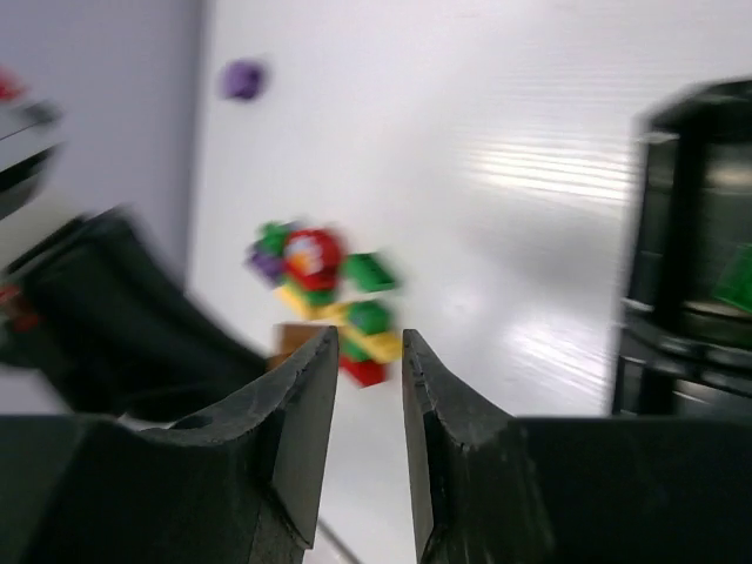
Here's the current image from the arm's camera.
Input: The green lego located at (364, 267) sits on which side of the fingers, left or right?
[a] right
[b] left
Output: [b] left
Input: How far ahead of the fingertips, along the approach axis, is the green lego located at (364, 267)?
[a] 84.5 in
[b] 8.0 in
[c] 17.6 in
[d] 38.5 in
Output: [b] 8.0 in
